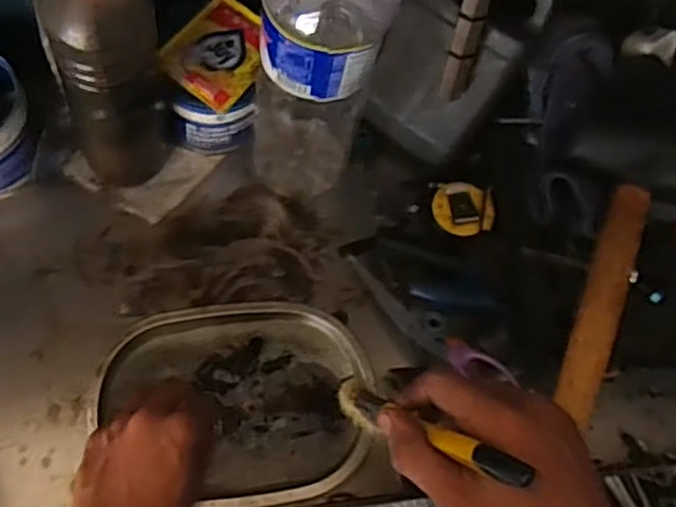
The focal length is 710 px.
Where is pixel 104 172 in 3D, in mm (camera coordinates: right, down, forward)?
(-209, -72, 612)

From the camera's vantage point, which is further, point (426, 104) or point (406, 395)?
point (426, 104)

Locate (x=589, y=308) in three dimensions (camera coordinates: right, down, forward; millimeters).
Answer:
(186, 40, 558)

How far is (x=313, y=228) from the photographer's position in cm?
65.4

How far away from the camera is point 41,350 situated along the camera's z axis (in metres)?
0.58

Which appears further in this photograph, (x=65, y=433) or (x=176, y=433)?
(x=65, y=433)

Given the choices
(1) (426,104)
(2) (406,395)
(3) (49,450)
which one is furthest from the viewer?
(1) (426,104)

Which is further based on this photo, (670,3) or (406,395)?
(670,3)

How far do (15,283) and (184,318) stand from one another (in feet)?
0.53

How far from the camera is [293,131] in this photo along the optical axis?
0.66 metres

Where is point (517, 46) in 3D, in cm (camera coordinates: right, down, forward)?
(13.7, -16.1, 55.8)

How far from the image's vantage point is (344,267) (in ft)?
2.11

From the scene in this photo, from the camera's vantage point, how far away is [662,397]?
628 millimetres

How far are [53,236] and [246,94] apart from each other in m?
0.22

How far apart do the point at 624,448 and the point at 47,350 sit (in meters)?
0.48

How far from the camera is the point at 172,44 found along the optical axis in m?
0.58

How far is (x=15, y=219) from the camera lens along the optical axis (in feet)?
2.03

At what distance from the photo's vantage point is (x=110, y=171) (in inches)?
24.02

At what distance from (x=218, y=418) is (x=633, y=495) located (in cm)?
84.0

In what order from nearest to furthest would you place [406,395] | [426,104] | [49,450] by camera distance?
[406,395], [49,450], [426,104]

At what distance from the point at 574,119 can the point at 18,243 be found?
490 mm

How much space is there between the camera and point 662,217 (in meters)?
0.62

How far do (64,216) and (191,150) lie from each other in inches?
5.17
